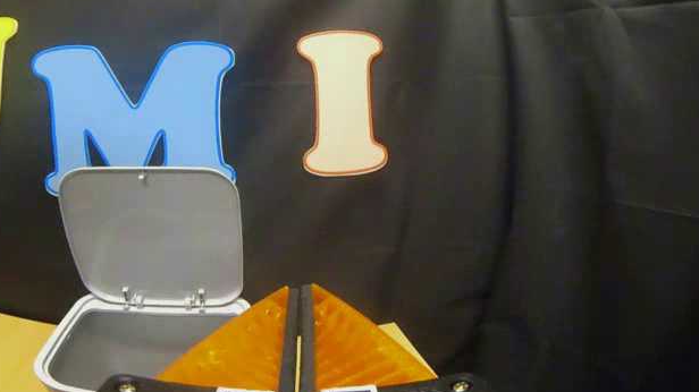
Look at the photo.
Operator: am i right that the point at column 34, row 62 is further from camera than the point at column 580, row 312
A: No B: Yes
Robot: A
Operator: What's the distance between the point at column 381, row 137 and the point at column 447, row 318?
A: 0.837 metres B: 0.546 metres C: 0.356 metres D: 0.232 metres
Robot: B
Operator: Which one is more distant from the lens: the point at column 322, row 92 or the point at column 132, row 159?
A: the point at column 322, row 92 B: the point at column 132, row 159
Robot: A
